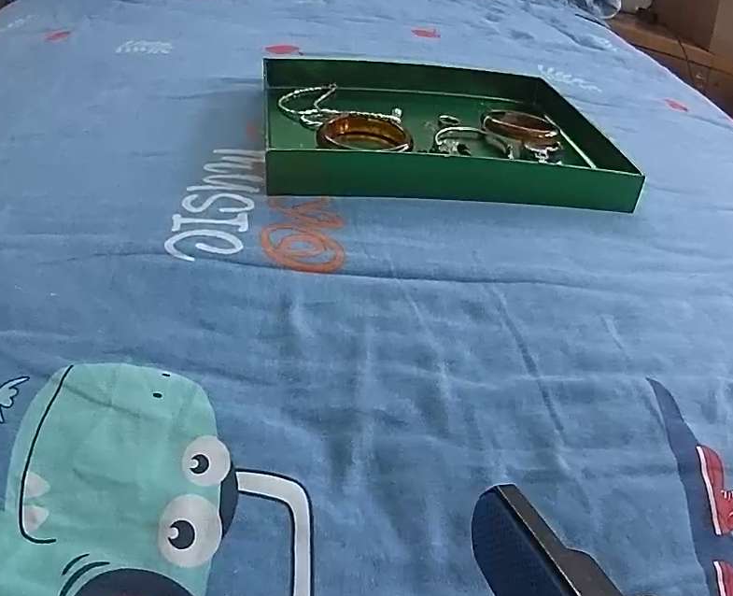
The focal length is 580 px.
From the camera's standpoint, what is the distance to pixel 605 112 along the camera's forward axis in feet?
2.070

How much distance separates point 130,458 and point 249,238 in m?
0.162

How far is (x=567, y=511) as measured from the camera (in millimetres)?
234

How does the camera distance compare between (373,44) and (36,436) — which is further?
(373,44)

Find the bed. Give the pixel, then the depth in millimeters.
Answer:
(403, 332), 304 millimeters

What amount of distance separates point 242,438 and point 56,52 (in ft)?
2.222

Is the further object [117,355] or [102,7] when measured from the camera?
[102,7]

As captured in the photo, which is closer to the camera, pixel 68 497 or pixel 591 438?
pixel 68 497

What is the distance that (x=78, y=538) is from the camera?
20.1cm

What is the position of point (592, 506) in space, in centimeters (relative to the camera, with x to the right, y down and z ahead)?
(10.7, 9.1, 23.6)

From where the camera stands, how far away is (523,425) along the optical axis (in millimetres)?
266

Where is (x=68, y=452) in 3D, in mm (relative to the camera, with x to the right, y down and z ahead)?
(-132, 71, 227)

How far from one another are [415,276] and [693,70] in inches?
66.47

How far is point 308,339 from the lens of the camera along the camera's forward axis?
29.3 centimetres

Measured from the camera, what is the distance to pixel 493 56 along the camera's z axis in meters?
0.741

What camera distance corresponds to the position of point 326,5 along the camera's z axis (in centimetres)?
88.8

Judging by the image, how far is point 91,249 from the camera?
32.7 cm

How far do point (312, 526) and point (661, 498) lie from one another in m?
0.168
